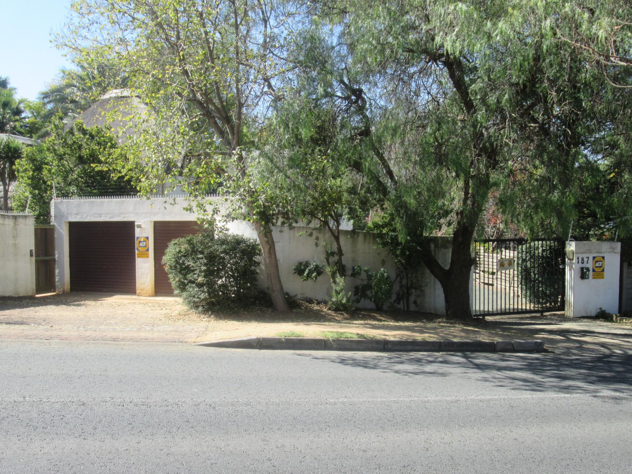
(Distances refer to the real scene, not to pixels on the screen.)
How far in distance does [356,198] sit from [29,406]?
7.60 meters

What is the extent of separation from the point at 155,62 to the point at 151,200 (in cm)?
392

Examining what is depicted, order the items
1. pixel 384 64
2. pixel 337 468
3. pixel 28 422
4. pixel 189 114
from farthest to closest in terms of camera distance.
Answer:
1. pixel 189 114
2. pixel 384 64
3. pixel 28 422
4. pixel 337 468

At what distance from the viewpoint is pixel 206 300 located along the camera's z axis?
11.5m

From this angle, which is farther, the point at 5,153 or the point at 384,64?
the point at 5,153

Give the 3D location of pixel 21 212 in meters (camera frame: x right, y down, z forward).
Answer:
(-11.05, -0.93, 19.36)

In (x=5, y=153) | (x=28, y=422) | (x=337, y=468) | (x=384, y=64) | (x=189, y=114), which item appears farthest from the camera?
(x=5, y=153)

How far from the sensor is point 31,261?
13789mm

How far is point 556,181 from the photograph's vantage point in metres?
9.31

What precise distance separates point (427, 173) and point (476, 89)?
5.72 ft

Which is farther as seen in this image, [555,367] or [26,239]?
[26,239]

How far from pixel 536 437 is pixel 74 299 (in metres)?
12.1

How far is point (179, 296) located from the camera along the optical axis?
45.5 ft

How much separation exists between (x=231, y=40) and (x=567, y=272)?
10.3m

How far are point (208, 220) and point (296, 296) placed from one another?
317cm

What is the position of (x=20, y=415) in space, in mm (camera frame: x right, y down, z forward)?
(-2992, 1807, 5218)

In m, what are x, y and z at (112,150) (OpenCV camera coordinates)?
(-4.48, -1.90, 11.27)

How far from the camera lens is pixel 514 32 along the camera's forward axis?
901 cm

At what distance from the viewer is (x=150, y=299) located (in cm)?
1381

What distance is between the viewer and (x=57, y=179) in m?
18.0

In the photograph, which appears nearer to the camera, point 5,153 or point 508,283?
point 508,283

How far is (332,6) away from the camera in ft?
37.5

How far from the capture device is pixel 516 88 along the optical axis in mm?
9376
